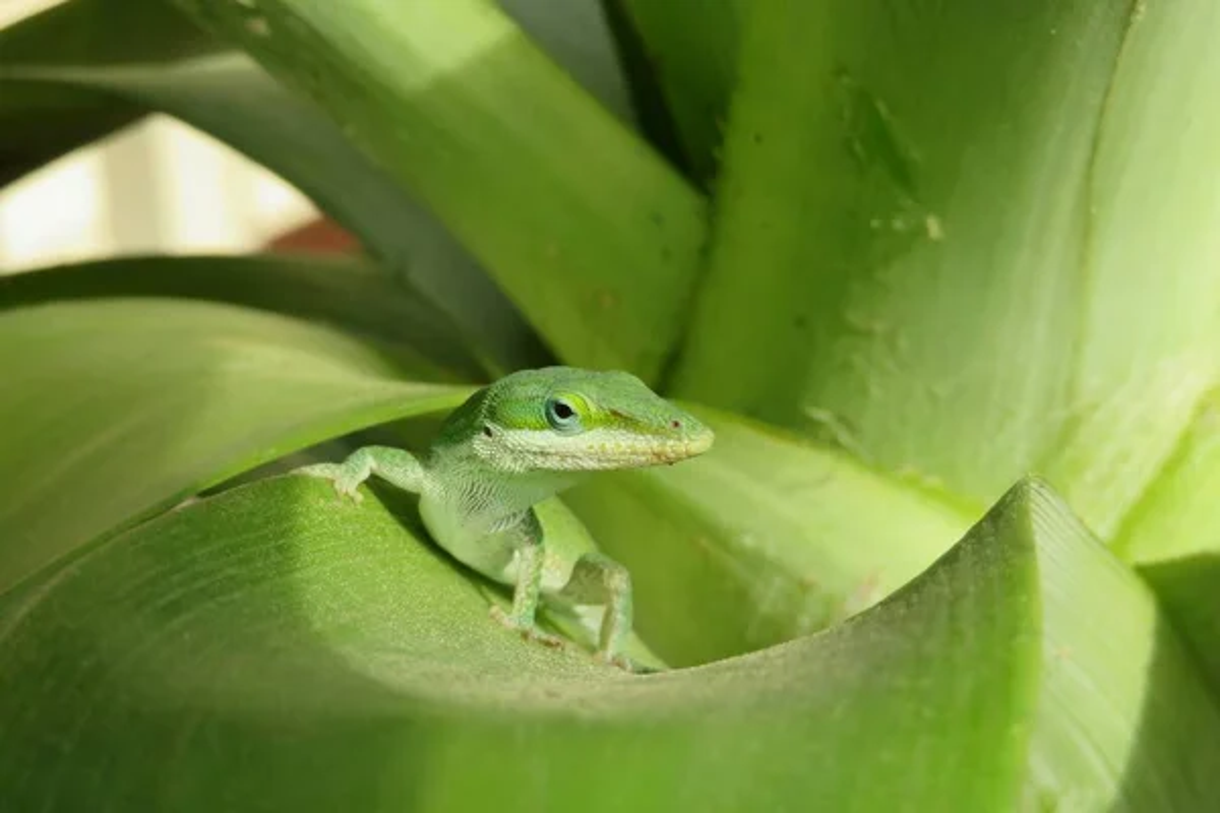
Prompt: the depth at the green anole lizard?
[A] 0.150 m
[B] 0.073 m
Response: [A]

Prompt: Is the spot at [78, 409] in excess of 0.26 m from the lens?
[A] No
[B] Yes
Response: [A]

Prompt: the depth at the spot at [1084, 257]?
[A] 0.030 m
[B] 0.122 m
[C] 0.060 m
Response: [B]

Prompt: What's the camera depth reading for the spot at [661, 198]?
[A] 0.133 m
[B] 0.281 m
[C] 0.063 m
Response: [A]

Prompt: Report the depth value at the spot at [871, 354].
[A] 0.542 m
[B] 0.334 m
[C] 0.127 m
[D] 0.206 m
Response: [C]

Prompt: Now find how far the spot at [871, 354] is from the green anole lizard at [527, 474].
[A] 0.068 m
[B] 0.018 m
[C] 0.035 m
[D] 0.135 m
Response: [C]

